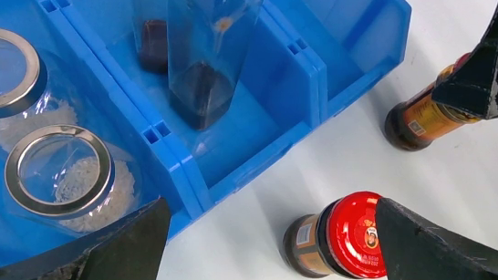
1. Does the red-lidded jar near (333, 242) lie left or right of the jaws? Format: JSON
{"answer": "right"}
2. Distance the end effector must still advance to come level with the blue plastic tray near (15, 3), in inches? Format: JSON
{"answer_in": 7.9}
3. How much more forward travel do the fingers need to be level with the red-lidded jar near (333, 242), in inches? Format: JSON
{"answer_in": 1.6}
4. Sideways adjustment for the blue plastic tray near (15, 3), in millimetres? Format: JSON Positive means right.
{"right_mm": -206}
